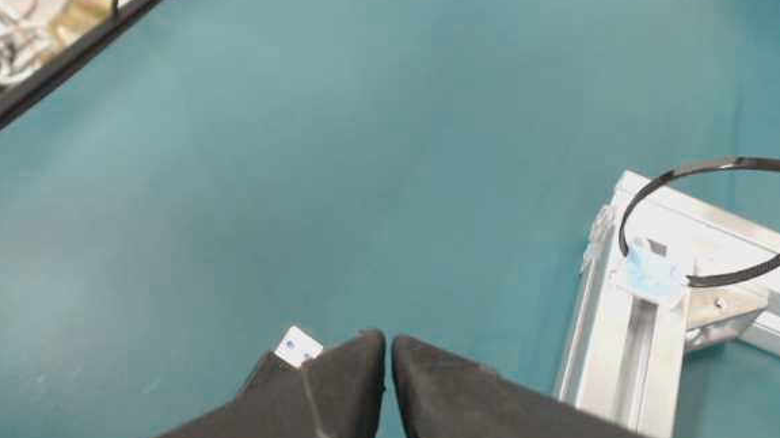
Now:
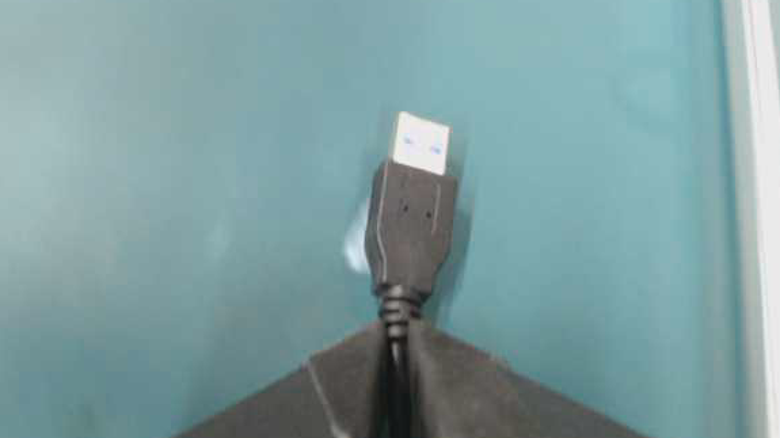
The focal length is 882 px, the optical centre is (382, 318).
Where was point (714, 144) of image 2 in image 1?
hidden
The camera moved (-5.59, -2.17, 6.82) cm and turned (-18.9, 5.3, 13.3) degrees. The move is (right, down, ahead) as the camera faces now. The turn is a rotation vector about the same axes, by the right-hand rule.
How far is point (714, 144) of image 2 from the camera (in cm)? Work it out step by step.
Same point in image 1: hidden, so can't triangulate
Depth by eye ≈ 19.3 cm
